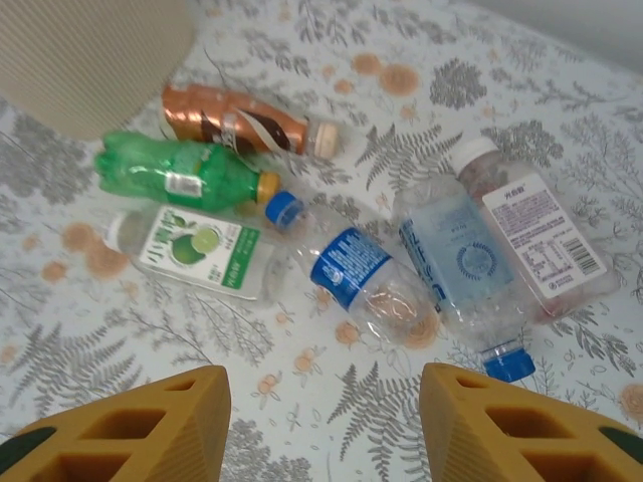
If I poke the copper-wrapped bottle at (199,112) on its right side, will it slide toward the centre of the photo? No.
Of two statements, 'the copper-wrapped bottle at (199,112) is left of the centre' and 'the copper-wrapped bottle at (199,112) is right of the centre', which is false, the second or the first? The second.
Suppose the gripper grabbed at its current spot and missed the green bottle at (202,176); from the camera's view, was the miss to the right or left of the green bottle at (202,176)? Right.
